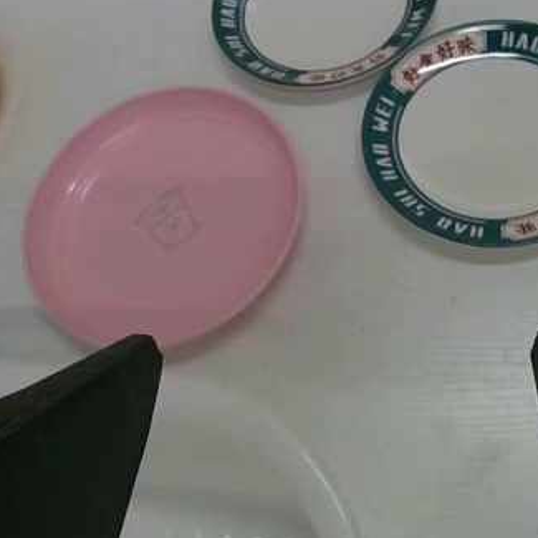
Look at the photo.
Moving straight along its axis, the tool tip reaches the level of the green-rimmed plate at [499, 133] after 0.273 m.
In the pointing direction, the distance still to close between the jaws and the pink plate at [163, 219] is 0.237 m.
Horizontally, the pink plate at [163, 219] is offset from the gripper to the left.
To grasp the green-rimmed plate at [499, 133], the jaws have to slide right.
